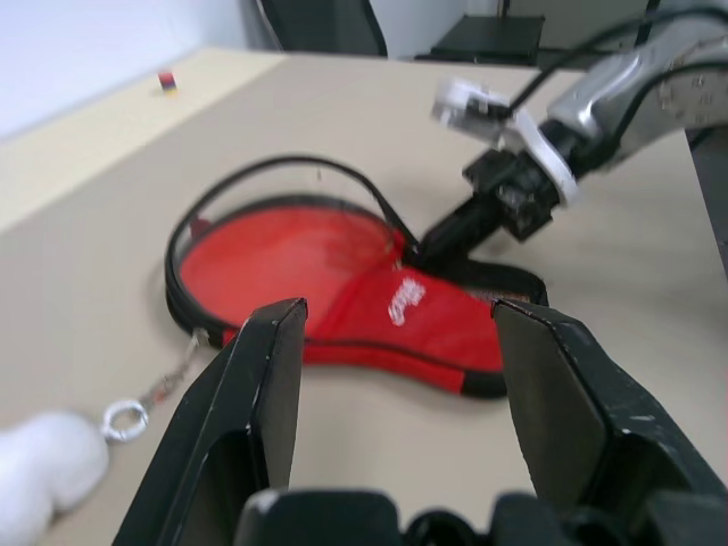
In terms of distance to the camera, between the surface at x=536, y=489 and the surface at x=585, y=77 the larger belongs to the surface at x=585, y=77.
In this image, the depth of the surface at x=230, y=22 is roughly 92cm.
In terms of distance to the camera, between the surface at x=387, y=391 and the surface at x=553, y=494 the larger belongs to the surface at x=387, y=391.
